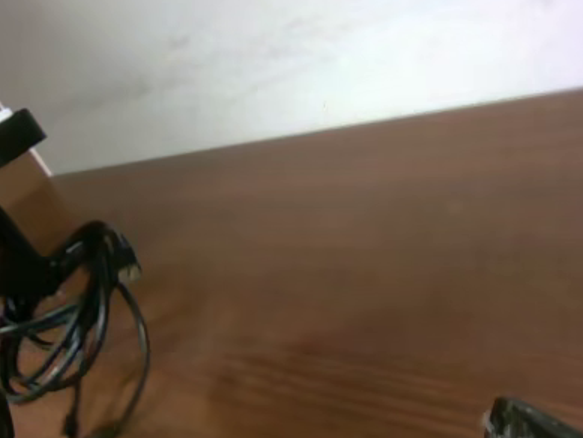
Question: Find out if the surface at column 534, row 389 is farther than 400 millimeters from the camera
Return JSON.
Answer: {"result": false}

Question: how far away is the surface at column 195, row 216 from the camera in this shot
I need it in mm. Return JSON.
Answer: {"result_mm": 624}

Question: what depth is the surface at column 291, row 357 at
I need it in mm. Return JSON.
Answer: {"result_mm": 365}

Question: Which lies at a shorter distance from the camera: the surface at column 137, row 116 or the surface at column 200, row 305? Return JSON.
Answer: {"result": "surface at column 200, row 305"}

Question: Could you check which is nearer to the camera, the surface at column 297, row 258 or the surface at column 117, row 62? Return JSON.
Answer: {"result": "surface at column 297, row 258"}

